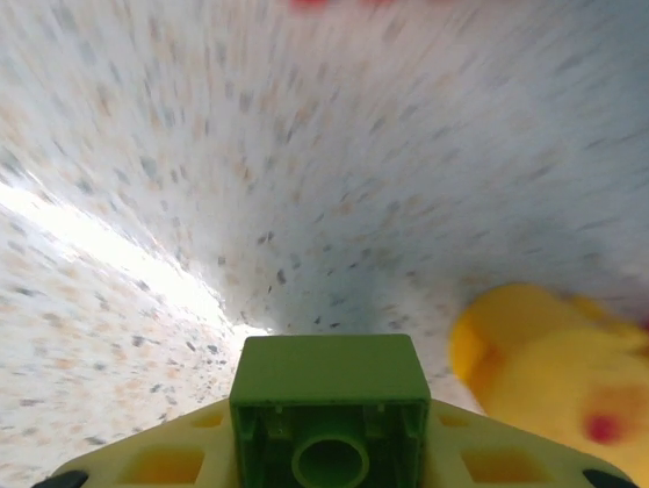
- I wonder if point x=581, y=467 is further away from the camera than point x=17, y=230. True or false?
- False.
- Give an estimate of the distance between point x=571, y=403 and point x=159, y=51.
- Just about 12.9 cm.
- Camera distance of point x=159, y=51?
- Looks like 11.0 cm.
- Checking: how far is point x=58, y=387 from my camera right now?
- Its depth is about 13.2 cm.
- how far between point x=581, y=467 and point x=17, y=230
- It's about 13.5 cm.
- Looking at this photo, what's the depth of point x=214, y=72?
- Close to 11.2 cm.
